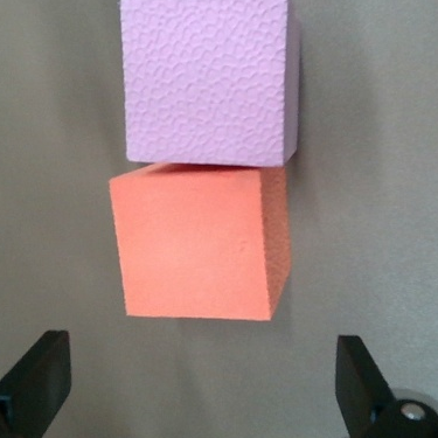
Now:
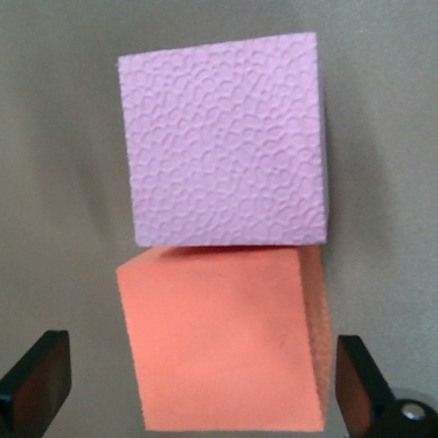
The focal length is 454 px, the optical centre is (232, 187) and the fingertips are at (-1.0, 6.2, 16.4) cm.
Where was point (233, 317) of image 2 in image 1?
[203, 225]
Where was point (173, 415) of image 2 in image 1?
[149, 304]
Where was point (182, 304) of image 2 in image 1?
[163, 211]
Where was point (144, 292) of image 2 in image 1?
[131, 200]
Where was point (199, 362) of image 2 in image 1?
[173, 261]
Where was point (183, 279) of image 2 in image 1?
[165, 191]
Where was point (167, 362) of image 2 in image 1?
[147, 260]
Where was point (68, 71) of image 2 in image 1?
[74, 6]
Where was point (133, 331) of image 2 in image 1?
[120, 232]
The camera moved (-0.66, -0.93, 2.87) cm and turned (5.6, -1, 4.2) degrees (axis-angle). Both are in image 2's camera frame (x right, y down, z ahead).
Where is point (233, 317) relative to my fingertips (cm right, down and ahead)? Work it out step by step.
Same point in image 1: (203, 225)
Lens distortion: small
Corrected for the turn = (203, 225) rotated by (-5.6, 1, -4.2) degrees = (215, 272)
Parallax in y = 272 - 317 = -45 px
Pixels from centre = 272 - 187 = 85 px
Depth = (focal length * move down - pixels from centre * move ahead) / parallax = (454 * (-0.93) - 85 * 2.87) / (-45) = (-422.22 - 243.95) / (-45) = -666.17 / (-45) = 14.8 cm
Right of the camera = (x - centre x) * depth / focal length = (233 - 232) * 14.8 / 454 = 0.0 cm
Down from the camera = (y - centre y) * depth / focal length = (317 - 187) * 14.8 / 454 = 4.2 cm
From the fingertips = (right, down, depth) - fingertips = (0.0, 4.2, 14.8) - (-1.0, 6.2, 16.4) = (1.0, -2.0, -1.6) cm
Is that point where the fingertips would close? no
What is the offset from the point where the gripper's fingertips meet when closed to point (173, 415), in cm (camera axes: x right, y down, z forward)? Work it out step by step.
Same point in image 1: (149, 304)
Lens distortion: small
Corrected for the turn = (149, 304) rotated by (-5.6, 1, -4.2) degrees = (165, 358)
Parallax in y = 358 - 415 = -57 px
Pixels from centre = 358 - 187 = 171 px
Depth = (focal length * move down - pixels from centre * move ahead) / parallax = (454 * (-0.93) - 171 * 2.87) / (-57) = (-422.22 - 490.77) / (-57) = -912.99 / (-57) = 16.0 cm
Right of the camera = (x - centre x) * depth / focal length = (173 - 232) * 16.0 / 454 = -2.1 cm
Down from the camera = (y - centre y) * depth / focal length = (415 - 187) * 16.0 / 454 = 8.0 cm
From the fingertips = (right, down, depth) - fingertips = (-2.1, 8.0, 16.0) - (-1.0, 6.2, 16.4) = (-1.1, 1.8, -0.4) cm
Is that point where the fingertips would close? no
